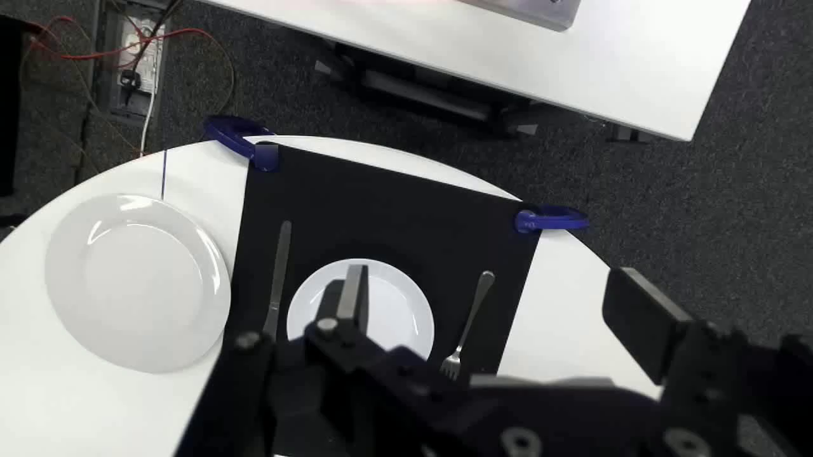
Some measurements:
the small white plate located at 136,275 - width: 25 centimeters.
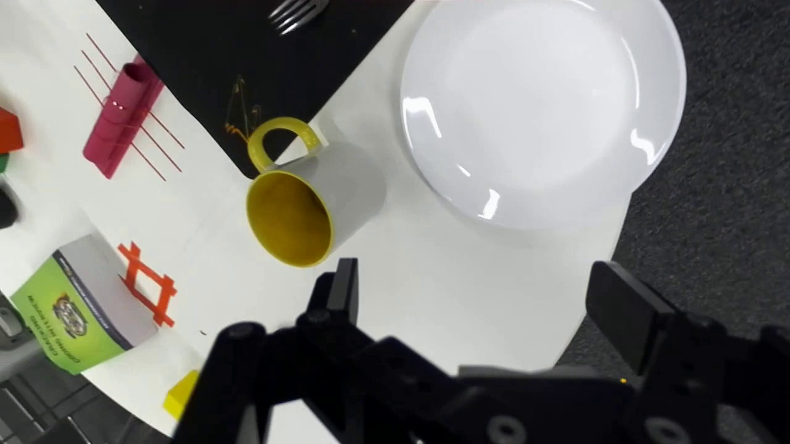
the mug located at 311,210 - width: 11 centimeters.
